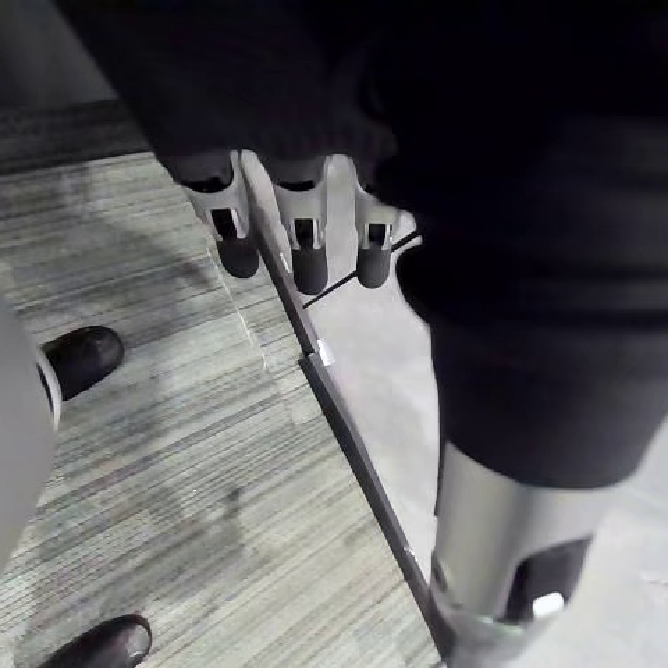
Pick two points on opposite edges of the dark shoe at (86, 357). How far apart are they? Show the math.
Actual size ≈ 6.8 cm
Opposite edges: (73, 331), (98, 381)
Size in pixels = √((98 - 73)² + (381 - 331)²) = 56 px
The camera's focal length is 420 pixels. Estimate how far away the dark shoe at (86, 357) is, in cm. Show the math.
Distance = focal length · actual size / size in pixels = 420 · 6.8 / 56 = 51.0 cm
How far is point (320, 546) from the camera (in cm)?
67.0
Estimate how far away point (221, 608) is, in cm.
58.5
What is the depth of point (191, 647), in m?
0.559
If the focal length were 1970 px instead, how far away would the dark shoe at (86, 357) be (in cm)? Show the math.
Distance = focal length · actual size / size in pixels = 1970 · 6.8 / 56 = 239.2 cm
